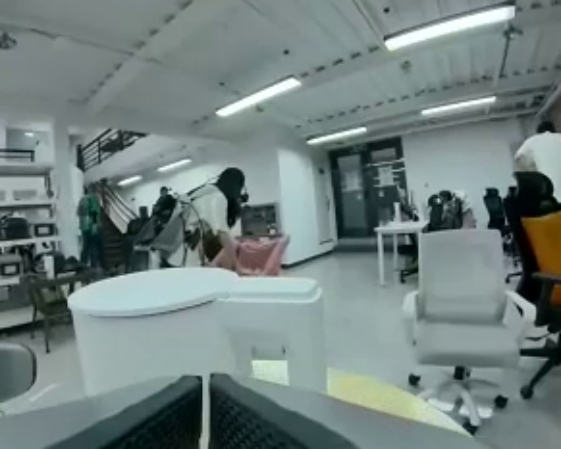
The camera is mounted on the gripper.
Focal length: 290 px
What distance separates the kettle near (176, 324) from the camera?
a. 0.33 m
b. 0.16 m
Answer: b
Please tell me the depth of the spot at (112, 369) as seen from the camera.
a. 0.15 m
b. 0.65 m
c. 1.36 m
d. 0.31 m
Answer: a
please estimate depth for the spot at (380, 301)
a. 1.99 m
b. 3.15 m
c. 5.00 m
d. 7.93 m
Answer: b
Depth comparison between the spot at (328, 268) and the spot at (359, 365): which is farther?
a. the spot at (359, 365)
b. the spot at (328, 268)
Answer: b
